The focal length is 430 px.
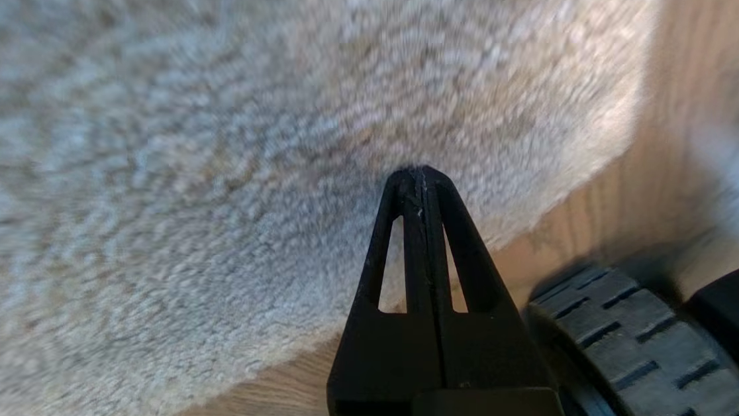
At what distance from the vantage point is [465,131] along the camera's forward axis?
13.9 centimetres

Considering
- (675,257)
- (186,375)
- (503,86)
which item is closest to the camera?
(503,86)

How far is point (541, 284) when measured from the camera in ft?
0.81

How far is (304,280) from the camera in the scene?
162mm

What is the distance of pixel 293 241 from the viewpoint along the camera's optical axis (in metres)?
0.14

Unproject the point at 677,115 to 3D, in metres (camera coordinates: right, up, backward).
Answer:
(0.134, 0.040, -0.180)

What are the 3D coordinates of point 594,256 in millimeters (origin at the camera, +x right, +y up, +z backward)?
(133, -29, -249)

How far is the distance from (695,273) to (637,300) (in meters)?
0.23

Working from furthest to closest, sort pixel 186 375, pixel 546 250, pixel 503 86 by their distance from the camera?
1. pixel 546 250
2. pixel 186 375
3. pixel 503 86

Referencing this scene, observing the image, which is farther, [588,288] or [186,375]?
[588,288]

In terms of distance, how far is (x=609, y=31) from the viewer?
0.13 metres

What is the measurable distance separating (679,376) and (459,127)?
16.1cm

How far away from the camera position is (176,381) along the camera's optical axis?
0.18 meters

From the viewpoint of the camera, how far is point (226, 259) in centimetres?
13.7

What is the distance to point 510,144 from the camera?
15.3 cm

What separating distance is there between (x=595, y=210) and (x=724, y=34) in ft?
0.29

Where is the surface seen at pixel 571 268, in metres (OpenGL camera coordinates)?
(0.118, -0.035, -0.248)

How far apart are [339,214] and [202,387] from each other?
10.8cm

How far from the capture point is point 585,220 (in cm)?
21.4

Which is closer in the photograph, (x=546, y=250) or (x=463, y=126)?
(x=463, y=126)

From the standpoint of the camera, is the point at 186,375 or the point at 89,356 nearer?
the point at 89,356

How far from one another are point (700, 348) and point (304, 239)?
0.19 meters

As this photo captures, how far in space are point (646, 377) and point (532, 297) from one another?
71mm
